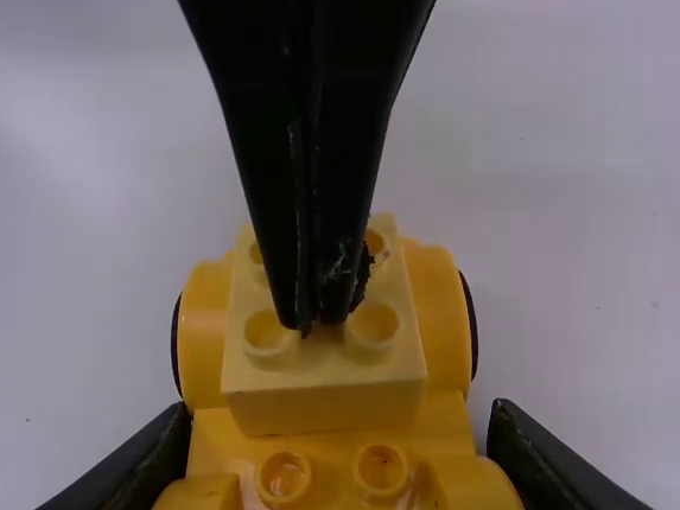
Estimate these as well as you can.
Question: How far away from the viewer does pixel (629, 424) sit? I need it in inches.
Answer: 4

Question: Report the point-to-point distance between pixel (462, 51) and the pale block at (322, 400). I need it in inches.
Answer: 8

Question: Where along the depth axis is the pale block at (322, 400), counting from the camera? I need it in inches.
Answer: 3

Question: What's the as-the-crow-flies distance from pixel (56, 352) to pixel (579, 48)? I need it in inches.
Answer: 9

